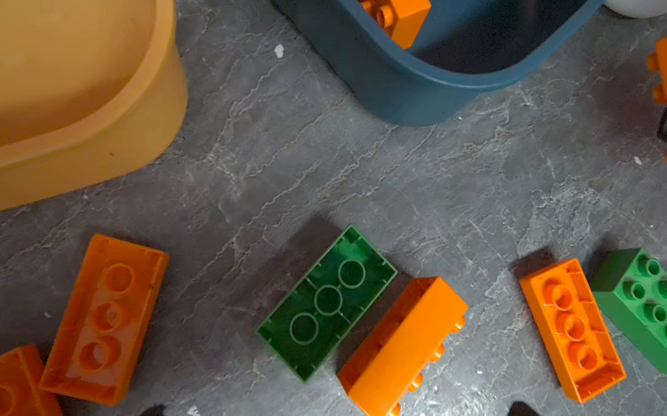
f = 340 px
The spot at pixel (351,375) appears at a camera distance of one hundred fifty millimetres.
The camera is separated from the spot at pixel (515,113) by two hundred fourteen millimetres.
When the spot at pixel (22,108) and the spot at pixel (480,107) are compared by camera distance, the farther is the spot at pixel (480,107).
